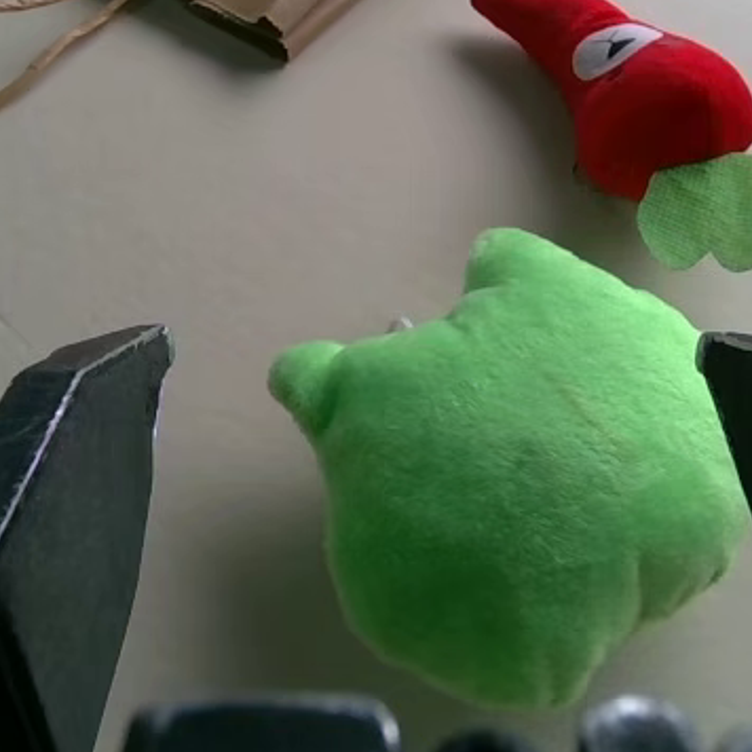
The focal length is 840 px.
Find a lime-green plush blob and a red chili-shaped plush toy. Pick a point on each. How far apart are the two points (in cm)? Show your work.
Lime-green plush blob: at (533, 482), depth ≈ 13.1 cm
Red chili-shaped plush toy: at (664, 110), depth ≈ 20.0 cm
Offset across the image ≈ 8.4 cm
Depth offset = 20.0 − 13.1 = 6.9 cm
Straight-line distance = √(offset across the image² + depth offset²) = √(8.4² + 6.9²) = 10.9 cm
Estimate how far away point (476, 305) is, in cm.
15.8
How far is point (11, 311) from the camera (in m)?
0.204
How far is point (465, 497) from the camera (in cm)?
13.0
